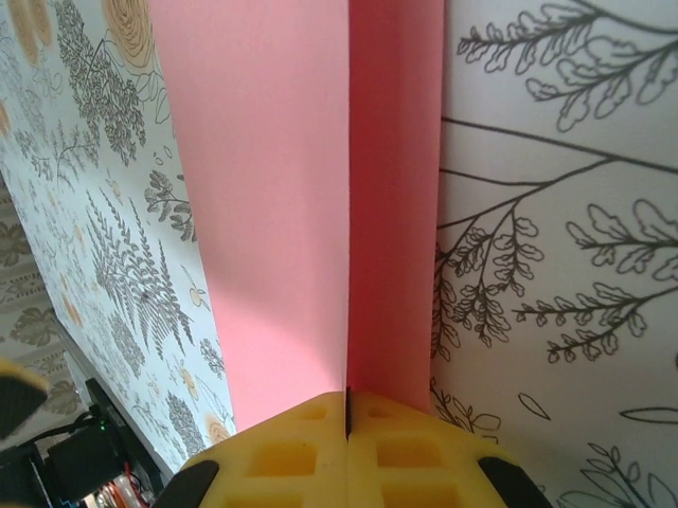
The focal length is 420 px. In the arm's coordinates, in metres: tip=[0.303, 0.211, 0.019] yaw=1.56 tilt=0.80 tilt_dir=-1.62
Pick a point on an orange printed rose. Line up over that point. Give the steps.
Orange printed rose: pixel (128, 20)
Going straight down, the gripper lands at: (375, 390)
Gap right in the picture ~ -0.102 m
Gap up in the picture ~ 0.087 m
Picture right, in the arm's axes = (cos(yaw), sin(yaw)) = (cos(1.56), sin(1.56)) = (0.011, 1.000)
Picture up, in the arm's axes = (-sin(yaw), cos(yaw)) = (-1.000, 0.011)
Move = gap right * picture right + gap up * picture up = -0.102 * (0.011, 1.000) + 0.087 * (-1.000, 0.011) = (-0.088, -0.101) m
Target = tip + move = (0.303, 0.211) + (-0.088, -0.101) = (0.215, 0.110) m
Distance to move = sqrt((-0.088)**2 + (-0.101)**2) = 0.134 m
Lined up already (within 0.02 m)? 0.134 >= 0.02, so no
